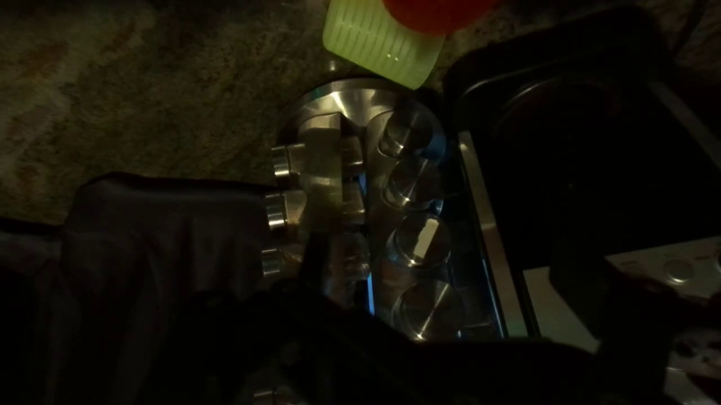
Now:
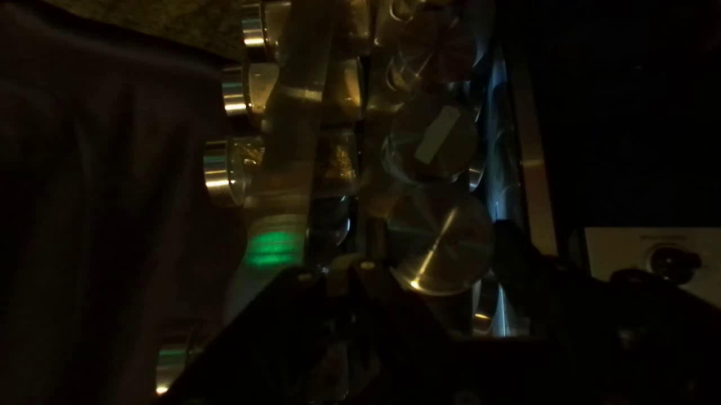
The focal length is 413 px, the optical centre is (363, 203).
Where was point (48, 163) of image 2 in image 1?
[129, 289]
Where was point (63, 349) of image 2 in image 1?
out of view
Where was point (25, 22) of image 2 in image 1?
[114, 190]
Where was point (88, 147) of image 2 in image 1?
[160, 271]
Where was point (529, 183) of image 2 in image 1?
[488, 243]
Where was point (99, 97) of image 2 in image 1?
[165, 231]
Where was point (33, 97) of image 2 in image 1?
[116, 240]
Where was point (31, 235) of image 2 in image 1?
[121, 352]
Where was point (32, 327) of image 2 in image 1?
out of view
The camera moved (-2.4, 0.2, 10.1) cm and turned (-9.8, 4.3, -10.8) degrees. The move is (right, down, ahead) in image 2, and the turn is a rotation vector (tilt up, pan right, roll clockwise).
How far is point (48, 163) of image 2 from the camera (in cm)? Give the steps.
In image 1: (129, 289)
Lens distortion: small
With the camera's turn undone = (129, 289) rotated by (9.8, -4.3, 10.8) degrees = (84, 170)
Parallax in x = 84 - 48 = 36 px
Pixels from centre = 84 - 363 = -279 px
Depth = (focal length × move right - pixels from centre × move ahead) / parallax = (413 × (-2.4) - (-279) × 10.1) / 36 = (-991.2 - (-2817.9)) / 36 = 1826.7 / 36 = 50.7 cm
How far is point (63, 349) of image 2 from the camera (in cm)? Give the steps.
In image 1: out of view, so can't triangulate
Estimated depth ≈ 47.0 cm
